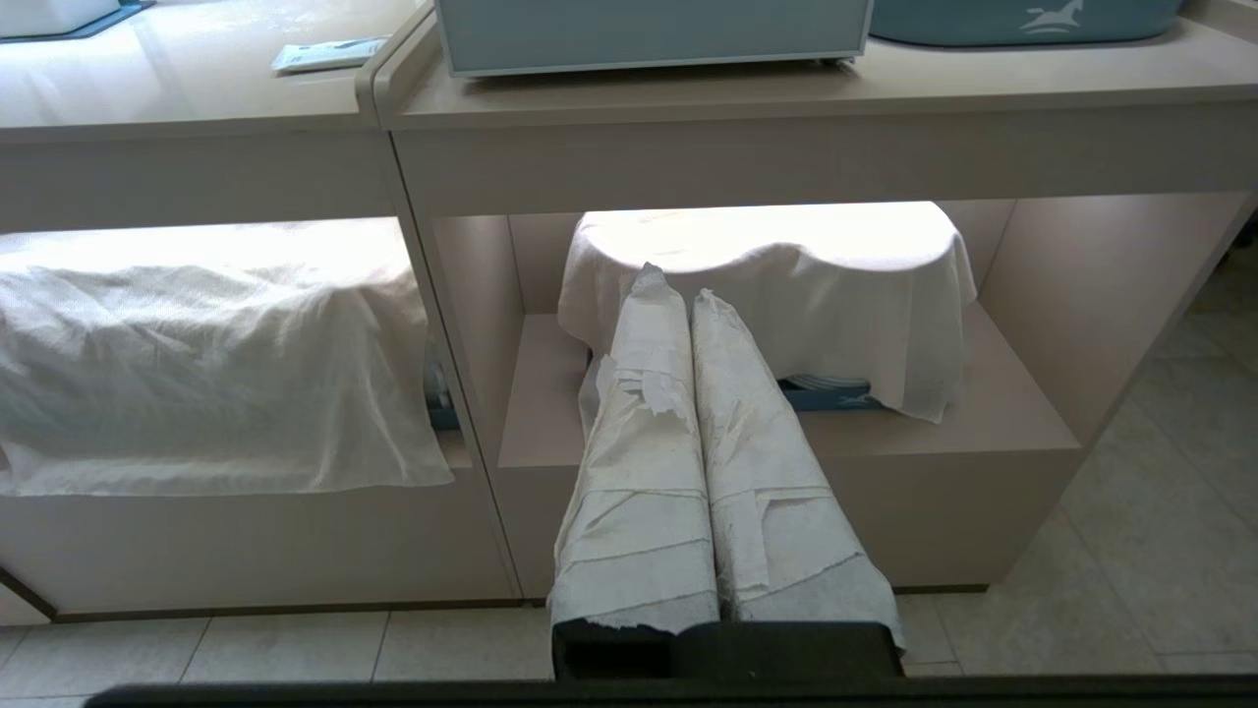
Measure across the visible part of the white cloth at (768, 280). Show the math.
True span ≈ 52.9 cm
Edges: (572, 243), (960, 317)
Apparent span = √((960 - 572)² + (317 - 243)²) = 395 px
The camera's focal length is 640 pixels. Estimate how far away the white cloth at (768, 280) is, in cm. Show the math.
Depth = focal length × true span / apparent span = 640 × 52.9 / 395 = 85.7 cm
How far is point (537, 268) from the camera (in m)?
1.052
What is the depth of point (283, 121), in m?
0.551
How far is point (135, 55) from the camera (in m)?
0.710
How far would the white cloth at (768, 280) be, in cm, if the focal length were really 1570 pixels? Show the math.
Depth = focal length × true span / apparent span = 1570 × 52.9 / 395 = 210.3 cm
